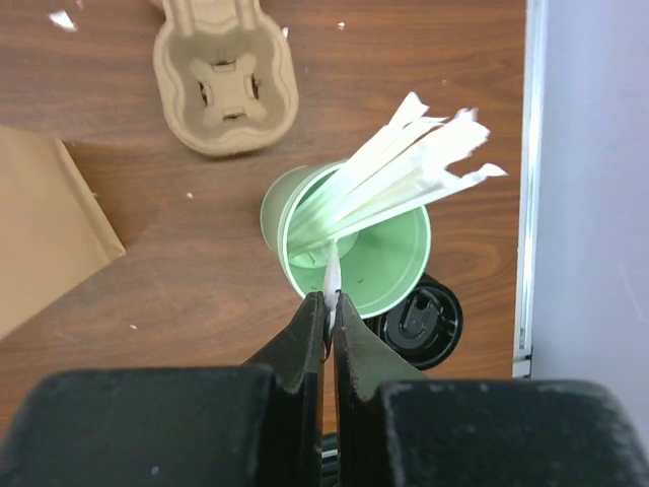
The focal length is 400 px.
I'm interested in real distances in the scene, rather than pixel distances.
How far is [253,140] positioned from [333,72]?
0.430ft

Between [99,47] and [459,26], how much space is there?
35.2 cm

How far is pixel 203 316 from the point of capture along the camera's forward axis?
40.4 centimetres

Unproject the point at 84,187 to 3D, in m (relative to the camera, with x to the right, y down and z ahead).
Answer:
(-0.220, -0.056, 0.351)

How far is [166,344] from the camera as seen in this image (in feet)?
1.312

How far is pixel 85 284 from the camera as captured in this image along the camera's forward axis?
0.370m

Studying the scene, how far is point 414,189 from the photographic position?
21.2cm

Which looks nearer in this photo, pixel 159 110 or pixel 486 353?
pixel 159 110

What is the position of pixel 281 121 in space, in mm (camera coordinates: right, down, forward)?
(-42, -105, 327)

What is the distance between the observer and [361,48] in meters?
0.399

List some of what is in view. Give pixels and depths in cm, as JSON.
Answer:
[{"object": "spare black lid", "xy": [416, 325], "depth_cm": 40.1}, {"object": "pale-green cup", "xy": [390, 268], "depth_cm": 31.2}]

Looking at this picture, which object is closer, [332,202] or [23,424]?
[23,424]

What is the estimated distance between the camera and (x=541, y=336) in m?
0.557

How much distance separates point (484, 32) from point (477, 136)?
0.298 metres

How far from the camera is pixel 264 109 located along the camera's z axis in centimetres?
35.6

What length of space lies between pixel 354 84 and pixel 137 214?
247 millimetres

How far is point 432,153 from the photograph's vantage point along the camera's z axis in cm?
20.5

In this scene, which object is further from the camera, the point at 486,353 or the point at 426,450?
the point at 486,353
